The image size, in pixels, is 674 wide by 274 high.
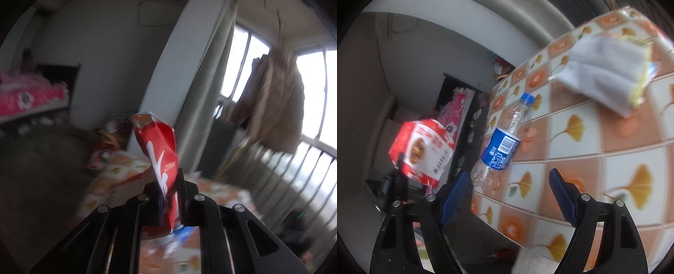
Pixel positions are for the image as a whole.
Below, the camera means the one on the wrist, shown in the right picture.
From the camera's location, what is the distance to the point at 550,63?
28.4cm

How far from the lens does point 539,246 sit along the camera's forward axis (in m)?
0.130

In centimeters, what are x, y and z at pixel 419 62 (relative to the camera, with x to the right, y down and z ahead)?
(-141.1, -121.3, 140.6)

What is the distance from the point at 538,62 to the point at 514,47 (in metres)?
0.532

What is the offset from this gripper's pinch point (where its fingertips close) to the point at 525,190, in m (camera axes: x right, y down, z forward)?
(0.026, 0.047, 0.072)

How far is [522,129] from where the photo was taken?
0.275m

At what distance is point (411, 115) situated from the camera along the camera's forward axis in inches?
109.48

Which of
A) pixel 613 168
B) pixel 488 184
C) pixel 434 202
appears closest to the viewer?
pixel 434 202

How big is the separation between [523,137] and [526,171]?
0.246ft

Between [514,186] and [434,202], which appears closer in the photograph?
[434,202]

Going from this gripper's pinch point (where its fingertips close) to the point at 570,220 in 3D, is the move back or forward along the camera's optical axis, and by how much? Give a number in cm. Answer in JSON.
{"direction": "back", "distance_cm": 7.1}

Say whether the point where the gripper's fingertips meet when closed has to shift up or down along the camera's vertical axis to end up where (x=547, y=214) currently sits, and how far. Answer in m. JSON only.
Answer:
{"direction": "down", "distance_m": 0.066}

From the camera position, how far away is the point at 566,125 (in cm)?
18.6

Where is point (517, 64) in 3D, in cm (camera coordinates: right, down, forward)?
(5.9, -55.2, 85.3)

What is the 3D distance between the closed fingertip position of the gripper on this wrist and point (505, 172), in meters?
0.138

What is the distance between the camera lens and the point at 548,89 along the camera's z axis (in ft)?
0.835

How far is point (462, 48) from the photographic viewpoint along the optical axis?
48.75 inches

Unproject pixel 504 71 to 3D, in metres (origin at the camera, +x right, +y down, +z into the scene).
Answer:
(-0.041, -0.582, 1.013)

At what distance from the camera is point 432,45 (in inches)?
46.19

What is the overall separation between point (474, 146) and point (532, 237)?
1712 millimetres

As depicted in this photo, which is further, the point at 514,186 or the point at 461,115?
the point at 461,115

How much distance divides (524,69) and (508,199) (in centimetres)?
39.0

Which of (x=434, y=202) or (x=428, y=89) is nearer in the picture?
(x=434, y=202)

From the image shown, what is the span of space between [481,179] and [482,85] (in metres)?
1.784

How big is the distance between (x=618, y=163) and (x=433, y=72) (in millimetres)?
2290

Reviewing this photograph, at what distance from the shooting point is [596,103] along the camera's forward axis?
151 mm

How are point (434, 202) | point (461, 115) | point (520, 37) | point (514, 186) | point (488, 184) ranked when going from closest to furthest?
point (434, 202)
point (514, 186)
point (488, 184)
point (520, 37)
point (461, 115)
